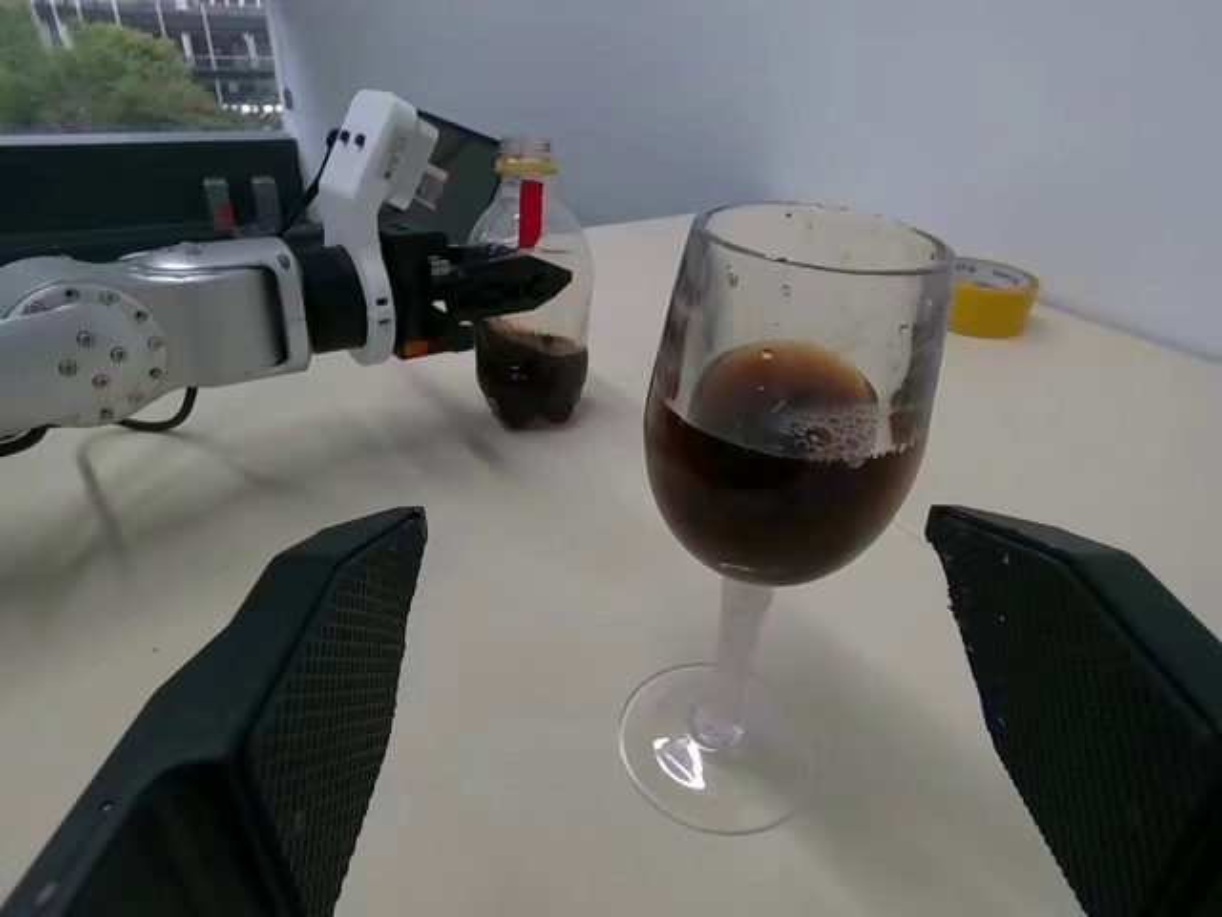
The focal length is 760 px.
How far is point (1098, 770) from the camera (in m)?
0.07
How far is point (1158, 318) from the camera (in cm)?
58.9
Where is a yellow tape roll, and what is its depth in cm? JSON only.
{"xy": [995, 295], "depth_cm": 56.5}
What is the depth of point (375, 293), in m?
0.34
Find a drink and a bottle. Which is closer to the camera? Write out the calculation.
Drink: at (774, 486), depth: about 17.8 cm
Bottle: at (531, 358), depth: about 40.8 cm
Depths: 17.8 < 40.8
Closer to the camera: drink
